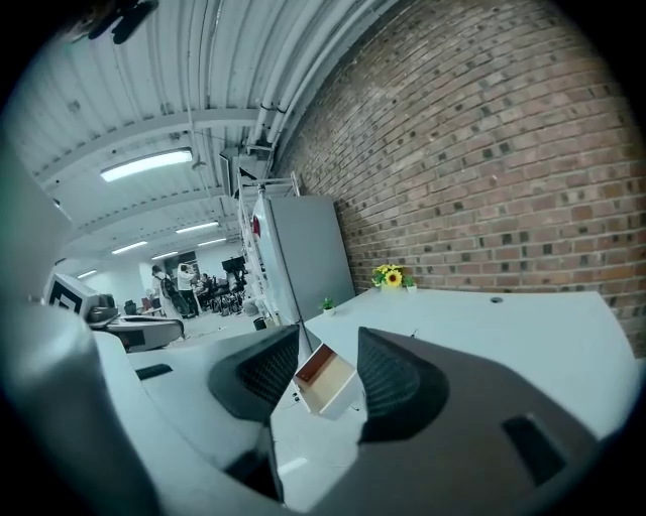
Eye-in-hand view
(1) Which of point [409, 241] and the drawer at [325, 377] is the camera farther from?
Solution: point [409, 241]
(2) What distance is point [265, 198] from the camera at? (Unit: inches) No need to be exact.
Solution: 34 inches
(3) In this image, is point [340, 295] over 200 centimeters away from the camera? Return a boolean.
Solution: false
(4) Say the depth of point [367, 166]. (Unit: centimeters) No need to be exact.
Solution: 86 centimeters
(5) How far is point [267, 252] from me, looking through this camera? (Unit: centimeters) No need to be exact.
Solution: 100 centimeters
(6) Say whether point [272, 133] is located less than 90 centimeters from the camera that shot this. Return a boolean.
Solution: false
